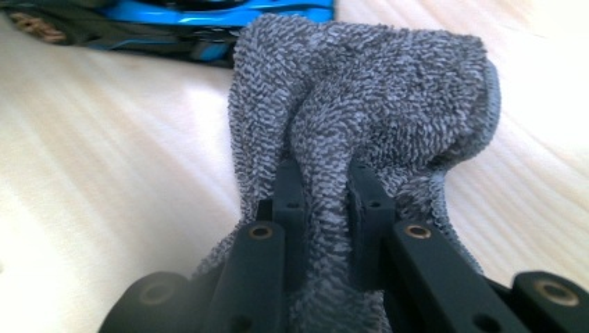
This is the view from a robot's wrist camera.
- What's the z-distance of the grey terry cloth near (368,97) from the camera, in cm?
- 9 cm
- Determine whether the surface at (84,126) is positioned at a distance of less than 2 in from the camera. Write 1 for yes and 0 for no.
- 0
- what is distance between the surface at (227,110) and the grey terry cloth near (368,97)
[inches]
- 3 in
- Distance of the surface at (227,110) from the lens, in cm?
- 13 cm
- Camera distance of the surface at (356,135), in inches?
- 3 in
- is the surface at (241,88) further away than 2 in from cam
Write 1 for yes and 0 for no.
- 1
